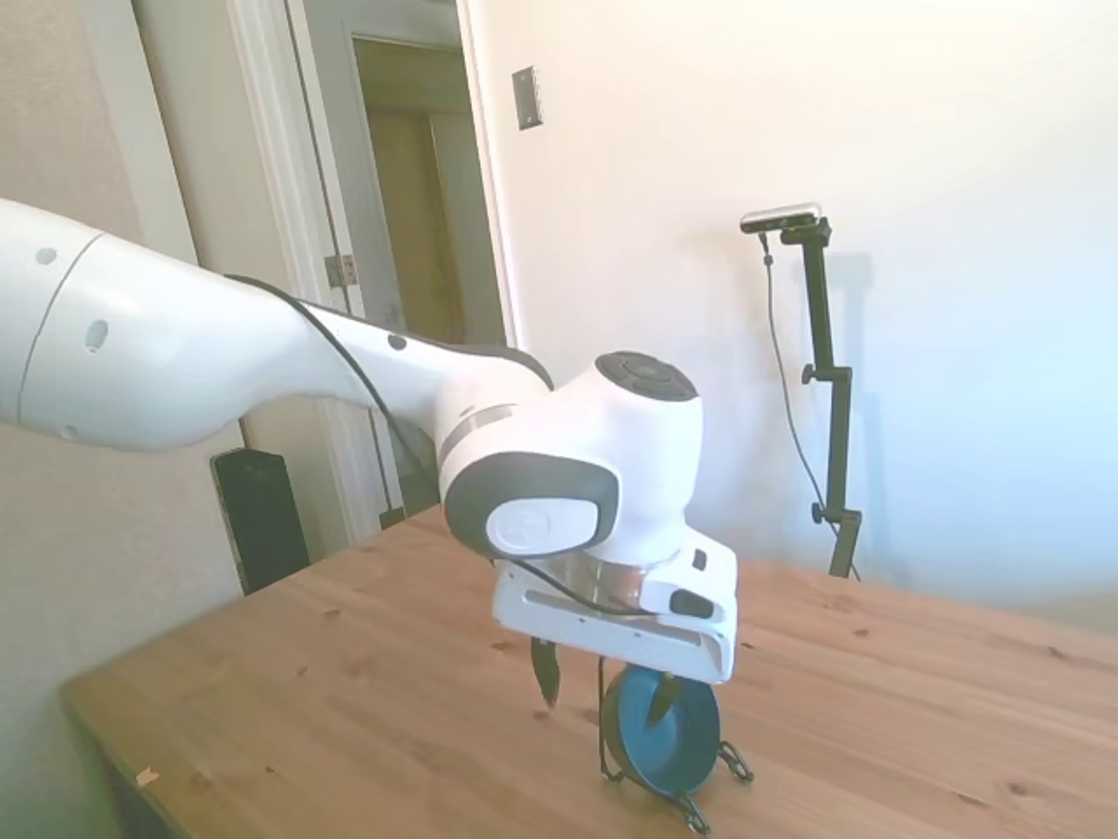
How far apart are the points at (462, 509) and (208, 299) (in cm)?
18.1
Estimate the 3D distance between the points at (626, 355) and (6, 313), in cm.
32.7
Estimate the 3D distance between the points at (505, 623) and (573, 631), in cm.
5.9
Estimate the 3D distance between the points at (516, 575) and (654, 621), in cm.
11.2
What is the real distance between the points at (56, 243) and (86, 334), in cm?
4.8
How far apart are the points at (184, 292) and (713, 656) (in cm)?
42.8
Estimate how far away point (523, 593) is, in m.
0.55
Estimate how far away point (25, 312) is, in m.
0.31
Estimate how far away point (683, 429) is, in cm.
43.2
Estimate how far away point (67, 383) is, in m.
0.32
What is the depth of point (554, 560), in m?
0.54
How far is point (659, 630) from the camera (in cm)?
52.9
